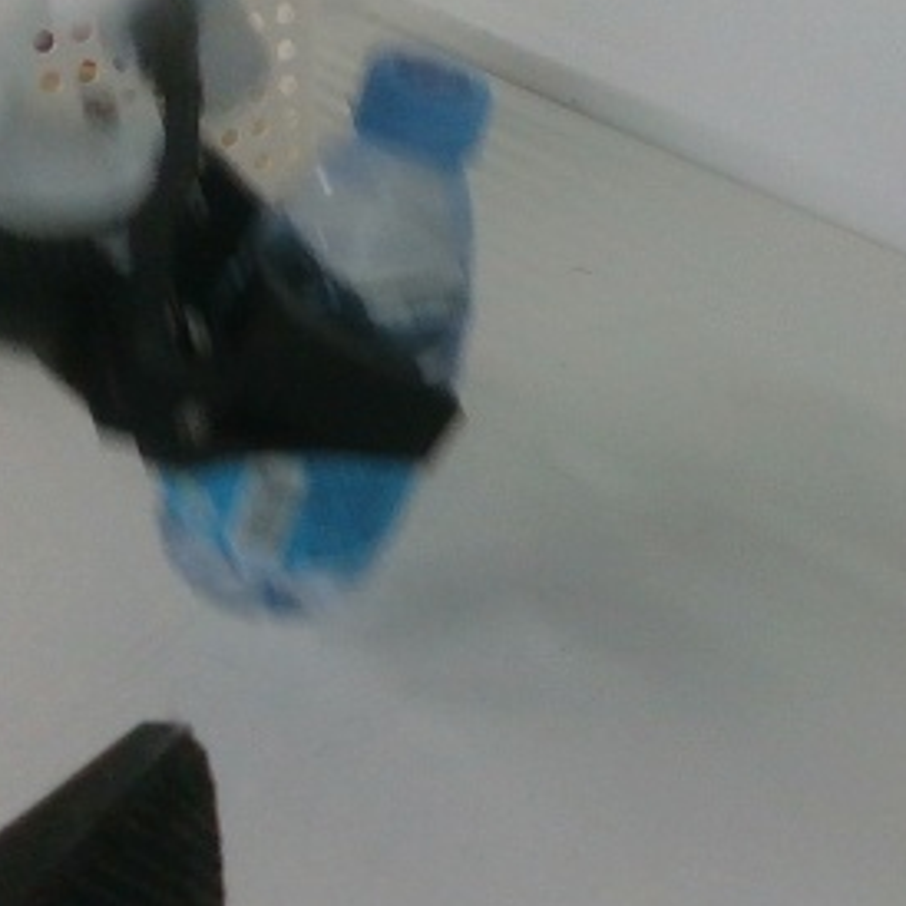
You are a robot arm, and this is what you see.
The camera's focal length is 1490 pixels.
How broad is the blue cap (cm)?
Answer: 3.0
